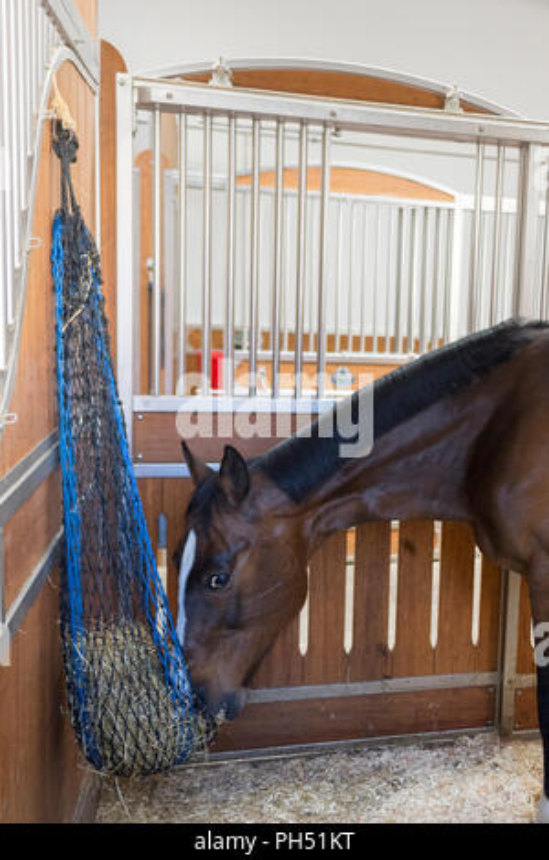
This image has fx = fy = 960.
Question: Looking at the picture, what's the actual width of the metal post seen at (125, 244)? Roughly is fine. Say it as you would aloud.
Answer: Four centimetres

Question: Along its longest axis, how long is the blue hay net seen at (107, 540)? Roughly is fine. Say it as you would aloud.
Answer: One hundred fifty-eight centimetres

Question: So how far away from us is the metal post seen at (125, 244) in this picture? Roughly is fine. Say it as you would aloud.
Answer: Two hundred seventy-eight centimetres

